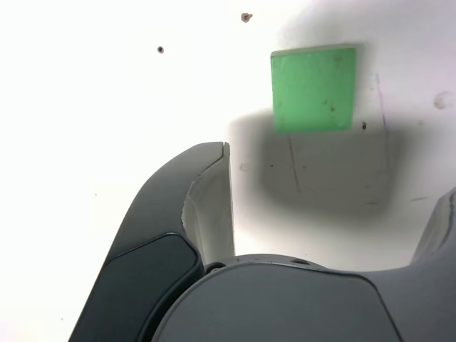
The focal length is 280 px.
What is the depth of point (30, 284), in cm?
31.8
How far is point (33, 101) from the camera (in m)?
0.212
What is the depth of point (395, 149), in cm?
18.5
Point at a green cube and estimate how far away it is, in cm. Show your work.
Location: (312, 78)
Edges: (273, 91), (354, 87)
Size in pixels = √((354 − 273)² + (91 − 87)²) = 81 px
Physical size ≈ 4.0 cm
Distance = focal length × physical size / size in pixels = 280 × 4.0 / 81 = 13.8 cm
